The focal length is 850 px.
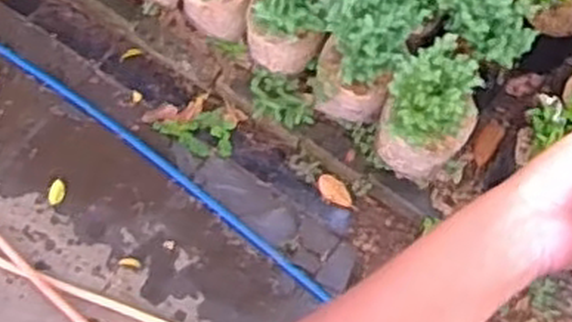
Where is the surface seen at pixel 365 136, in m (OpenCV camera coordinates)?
(0.142, -0.044, 1.509)

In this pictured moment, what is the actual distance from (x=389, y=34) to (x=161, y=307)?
0.601m

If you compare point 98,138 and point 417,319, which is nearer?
point 417,319

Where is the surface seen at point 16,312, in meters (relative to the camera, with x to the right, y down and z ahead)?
(-0.446, 0.250, 1.453)

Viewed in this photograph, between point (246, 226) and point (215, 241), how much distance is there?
0.063 metres

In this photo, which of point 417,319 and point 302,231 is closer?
point 417,319

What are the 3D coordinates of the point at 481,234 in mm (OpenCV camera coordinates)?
(108, 40, 470)

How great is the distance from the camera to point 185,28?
1.593 meters

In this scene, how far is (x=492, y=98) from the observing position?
60.29 inches

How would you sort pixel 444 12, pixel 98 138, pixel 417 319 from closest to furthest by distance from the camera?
pixel 417 319, pixel 444 12, pixel 98 138

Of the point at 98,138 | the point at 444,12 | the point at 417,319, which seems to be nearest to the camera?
the point at 417,319

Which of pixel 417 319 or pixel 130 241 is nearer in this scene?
pixel 417 319

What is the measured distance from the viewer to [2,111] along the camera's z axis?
158.2 centimetres

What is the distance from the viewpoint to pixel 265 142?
5.220 feet

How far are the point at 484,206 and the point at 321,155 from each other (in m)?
1.062

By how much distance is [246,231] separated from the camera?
5.003 ft

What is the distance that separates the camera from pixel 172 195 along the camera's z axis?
153.5 centimetres

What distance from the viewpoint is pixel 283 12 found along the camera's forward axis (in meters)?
1.364

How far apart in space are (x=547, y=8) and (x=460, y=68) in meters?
0.254

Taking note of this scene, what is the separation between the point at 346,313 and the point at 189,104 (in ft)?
3.870

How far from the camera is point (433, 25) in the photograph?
1429 millimetres

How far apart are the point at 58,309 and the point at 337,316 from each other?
108.4 centimetres

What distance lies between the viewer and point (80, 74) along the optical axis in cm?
163.1
